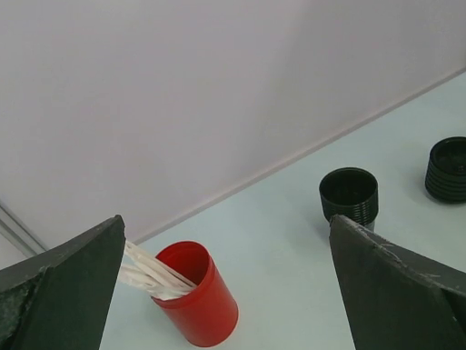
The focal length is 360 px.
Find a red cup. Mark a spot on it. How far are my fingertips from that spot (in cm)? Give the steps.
Where the fingertips would meet: at (224, 225), depth ≈ 14.9 cm
Red cup: at (204, 314), depth ≈ 53.1 cm
Ahead = object depth - fingertip depth = 53.1 - 14.9 = 38.2 cm
Right of the fingertips ≈ -3.5 cm
Down from the fingertips ≈ 17.9 cm
Total distance = √(ahead² + right² + down²) = √(38.2² + (-3.5)² + 17.9²) = 42.3 cm
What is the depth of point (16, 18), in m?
0.535
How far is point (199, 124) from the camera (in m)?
0.747
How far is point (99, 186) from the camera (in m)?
0.735
